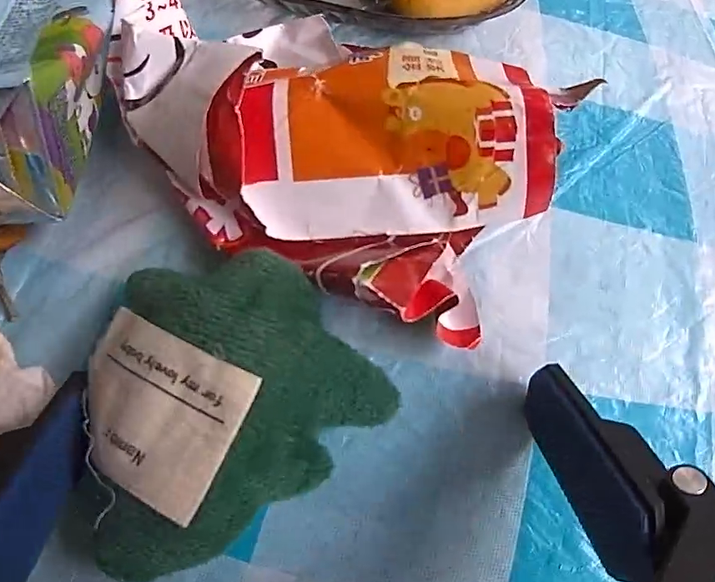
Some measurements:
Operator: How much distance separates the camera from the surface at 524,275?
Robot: 0.132 metres
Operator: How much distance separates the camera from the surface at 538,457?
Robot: 0.110 metres
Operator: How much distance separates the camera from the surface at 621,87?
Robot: 0.172 metres
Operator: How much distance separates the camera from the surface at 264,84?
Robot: 0.110 metres
